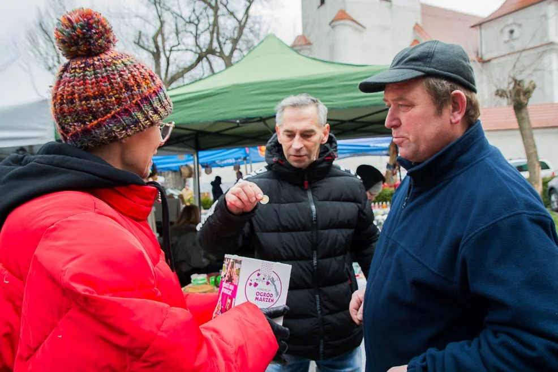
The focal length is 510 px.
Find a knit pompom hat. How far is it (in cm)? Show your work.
Pixel: (101, 85)
Edges: (67, 12), (126, 137)
Size in the image = sqrt((126 - 67)^2 + (137 - 12)^2) = 138 px
Physical size ≈ 27.6 cm
Depth = focal length * physical size / size in the image = 510 * 27.6 / 138 = 102.0 cm
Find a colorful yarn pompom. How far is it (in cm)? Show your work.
Pixel: (84, 34)
Edges: (54, 33), (115, 37)
Size in the image = sqrt((115 - 54)^2 + (37 - 33)^2) = 61 px
Physical size ≈ 12.2 cm
Depth = focal length * physical size / size in the image = 510 * 12.2 / 61 = 102.0 cm
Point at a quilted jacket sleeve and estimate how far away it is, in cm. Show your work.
Pixel: (365, 235)
Edges: (363, 186), (365, 276)
Size in the image = sqrt((365 - 363)^2 + (276 - 186)^2) = 90 px
Physical size ≈ 34.0 cm
Depth = focal length * physical size / size in the image = 510 * 34.0 / 90 = 192.7 cm
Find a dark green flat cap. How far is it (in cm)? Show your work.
Pixel: (425, 66)
Edges: (358, 84), (469, 59)
Size in the image = sqrt((469 - 358)^2 + (84 - 59)^2) = 114 px
Physical size ≈ 26.5 cm
Depth = focal length * physical size / size in the image = 510 * 26.5 / 114 = 118.6 cm
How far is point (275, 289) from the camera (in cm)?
143.4
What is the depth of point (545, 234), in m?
1.003
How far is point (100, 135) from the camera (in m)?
1.015
